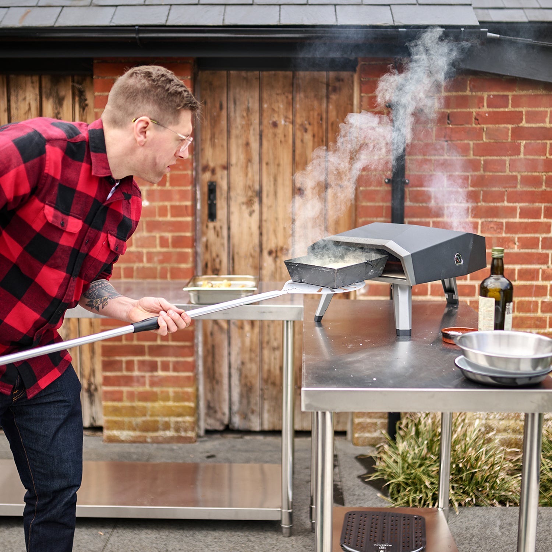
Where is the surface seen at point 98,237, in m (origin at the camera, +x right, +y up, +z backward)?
(-0.65, 0.14, -2.19)

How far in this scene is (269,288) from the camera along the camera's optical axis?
365 centimetres

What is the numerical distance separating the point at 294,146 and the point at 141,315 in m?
2.29

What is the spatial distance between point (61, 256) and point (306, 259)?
109cm

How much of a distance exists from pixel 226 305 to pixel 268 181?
2.19 m

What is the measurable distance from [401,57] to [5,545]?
370 centimetres

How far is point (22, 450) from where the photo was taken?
2.20 m

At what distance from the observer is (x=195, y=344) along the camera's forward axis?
4414mm

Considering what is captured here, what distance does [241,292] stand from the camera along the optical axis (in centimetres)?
322

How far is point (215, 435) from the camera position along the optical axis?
14.9ft

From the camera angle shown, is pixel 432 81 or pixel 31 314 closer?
pixel 31 314

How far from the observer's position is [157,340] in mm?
4219

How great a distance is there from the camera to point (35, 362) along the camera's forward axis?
2.13m

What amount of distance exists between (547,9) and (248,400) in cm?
339

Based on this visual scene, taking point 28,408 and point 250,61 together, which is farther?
point 250,61

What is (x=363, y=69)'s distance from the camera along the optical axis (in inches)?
156

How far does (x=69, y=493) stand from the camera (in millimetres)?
2223

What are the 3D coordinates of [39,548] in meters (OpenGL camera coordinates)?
(-0.89, -1.02, -2.22)

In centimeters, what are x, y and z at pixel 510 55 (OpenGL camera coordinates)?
(154, 145, -388)

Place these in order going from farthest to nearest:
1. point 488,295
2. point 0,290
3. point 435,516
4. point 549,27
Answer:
1. point 549,27
2. point 435,516
3. point 488,295
4. point 0,290

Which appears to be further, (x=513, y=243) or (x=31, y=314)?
(x=513, y=243)

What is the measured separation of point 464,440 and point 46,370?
2.61 m

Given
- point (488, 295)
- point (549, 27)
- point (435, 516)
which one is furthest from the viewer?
point (549, 27)
